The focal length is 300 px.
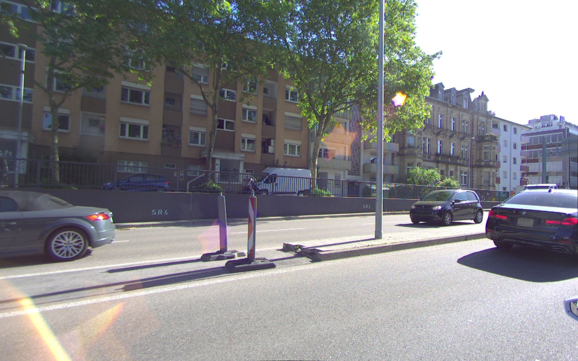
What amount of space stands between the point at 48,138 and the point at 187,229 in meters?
18.1

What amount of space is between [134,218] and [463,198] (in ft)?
41.3

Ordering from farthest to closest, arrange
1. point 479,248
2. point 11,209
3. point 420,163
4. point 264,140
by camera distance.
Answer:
point 420,163, point 264,140, point 479,248, point 11,209

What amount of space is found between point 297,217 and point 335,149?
2032 cm

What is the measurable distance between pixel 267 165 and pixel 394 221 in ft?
44.6

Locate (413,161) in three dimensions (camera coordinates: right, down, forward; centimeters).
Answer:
(1592, -257, 3849)

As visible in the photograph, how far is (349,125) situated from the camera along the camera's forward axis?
116ft

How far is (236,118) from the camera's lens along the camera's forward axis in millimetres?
28364

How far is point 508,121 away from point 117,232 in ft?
221

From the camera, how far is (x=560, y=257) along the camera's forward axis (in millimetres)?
6278

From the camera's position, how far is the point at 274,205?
1536 cm

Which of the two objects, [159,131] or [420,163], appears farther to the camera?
[420,163]

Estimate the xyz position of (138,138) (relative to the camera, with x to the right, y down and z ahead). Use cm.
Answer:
(-1241, -346, 2414)

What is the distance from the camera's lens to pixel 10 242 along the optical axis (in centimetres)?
531

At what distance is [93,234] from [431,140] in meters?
45.7

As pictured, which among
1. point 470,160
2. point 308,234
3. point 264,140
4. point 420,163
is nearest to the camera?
point 308,234

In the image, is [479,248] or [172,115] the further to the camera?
[172,115]

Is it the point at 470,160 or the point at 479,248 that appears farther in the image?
the point at 470,160

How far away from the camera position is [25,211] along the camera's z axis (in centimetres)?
550

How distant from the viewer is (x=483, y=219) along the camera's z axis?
253 inches

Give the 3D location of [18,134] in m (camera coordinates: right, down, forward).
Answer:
(-17.35, -2.99, 18.89)

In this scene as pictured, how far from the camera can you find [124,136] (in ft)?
77.9

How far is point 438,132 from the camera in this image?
44.6 meters
